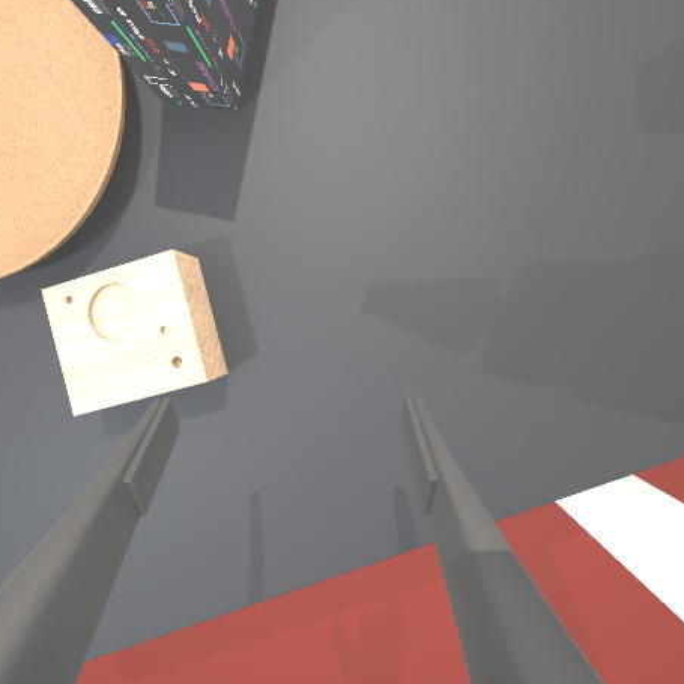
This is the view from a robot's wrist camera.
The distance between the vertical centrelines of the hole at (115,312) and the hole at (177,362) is 4.4cm.
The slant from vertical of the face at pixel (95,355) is 90 degrees.
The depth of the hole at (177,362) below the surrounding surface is 0.6cm.
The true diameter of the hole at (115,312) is 3.3cm.
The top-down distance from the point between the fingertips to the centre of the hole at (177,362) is 7.4cm.
